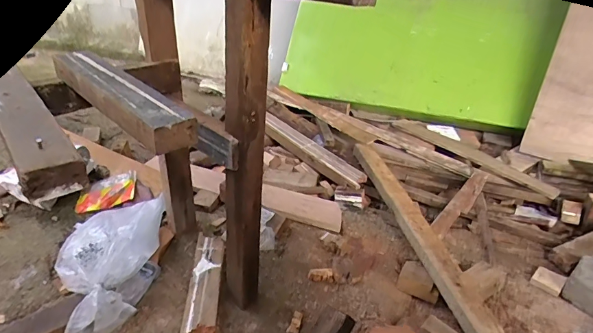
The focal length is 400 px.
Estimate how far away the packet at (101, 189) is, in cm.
109.5
